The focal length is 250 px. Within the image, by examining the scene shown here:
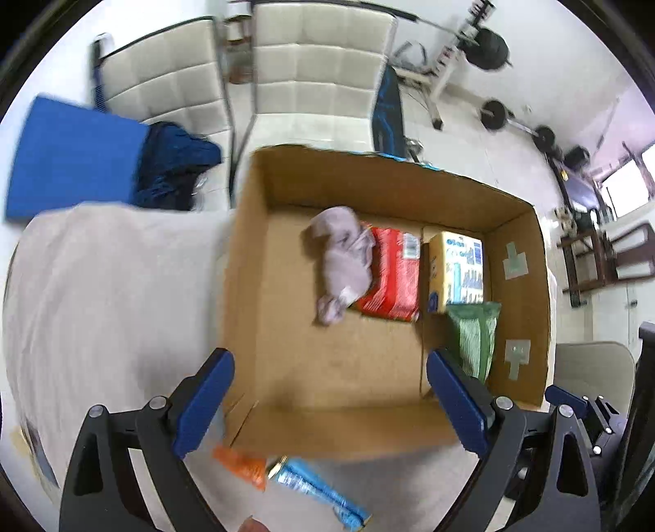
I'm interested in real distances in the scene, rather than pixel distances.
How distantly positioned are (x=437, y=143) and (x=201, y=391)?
5.418ft

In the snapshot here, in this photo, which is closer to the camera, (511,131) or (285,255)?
(285,255)

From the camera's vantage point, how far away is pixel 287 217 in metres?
0.297

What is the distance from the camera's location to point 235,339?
0.637 ft

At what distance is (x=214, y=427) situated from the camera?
0.768 ft

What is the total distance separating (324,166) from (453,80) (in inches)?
80.62

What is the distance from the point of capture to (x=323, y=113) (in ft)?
2.302

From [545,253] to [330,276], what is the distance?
0.263 m

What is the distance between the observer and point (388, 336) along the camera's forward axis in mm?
286

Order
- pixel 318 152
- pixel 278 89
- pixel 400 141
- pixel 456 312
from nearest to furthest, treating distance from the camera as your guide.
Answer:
pixel 318 152
pixel 456 312
pixel 278 89
pixel 400 141

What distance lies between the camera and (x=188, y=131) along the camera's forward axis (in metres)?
0.603

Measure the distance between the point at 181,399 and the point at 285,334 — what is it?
0.201 metres

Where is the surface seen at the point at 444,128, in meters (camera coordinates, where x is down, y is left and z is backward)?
(-0.995, -0.773, -1.345)

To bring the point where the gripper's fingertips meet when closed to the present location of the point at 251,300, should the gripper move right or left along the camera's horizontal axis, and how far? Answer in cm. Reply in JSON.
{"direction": "left", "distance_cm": 7.6}

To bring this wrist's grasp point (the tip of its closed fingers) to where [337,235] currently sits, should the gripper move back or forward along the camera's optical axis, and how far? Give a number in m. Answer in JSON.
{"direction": "forward", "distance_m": 0.124}

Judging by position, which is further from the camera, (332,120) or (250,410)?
(332,120)

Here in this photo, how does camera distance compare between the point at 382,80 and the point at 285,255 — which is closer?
the point at 285,255

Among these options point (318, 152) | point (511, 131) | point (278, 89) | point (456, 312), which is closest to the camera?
point (318, 152)

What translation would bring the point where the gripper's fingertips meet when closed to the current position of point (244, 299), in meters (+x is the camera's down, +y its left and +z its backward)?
(-0.014, 0.076, -0.088)

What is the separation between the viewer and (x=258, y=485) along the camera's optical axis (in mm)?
214

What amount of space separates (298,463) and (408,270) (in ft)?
0.852

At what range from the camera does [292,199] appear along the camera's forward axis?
11.26 inches

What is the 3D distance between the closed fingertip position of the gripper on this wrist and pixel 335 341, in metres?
0.151

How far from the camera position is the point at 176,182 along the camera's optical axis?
55.2 cm

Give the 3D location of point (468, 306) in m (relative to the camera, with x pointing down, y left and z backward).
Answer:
(0.033, -0.155, -0.251)

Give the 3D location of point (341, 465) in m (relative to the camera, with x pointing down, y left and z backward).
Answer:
(0.231, -0.015, -0.246)

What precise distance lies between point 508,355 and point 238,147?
0.877m
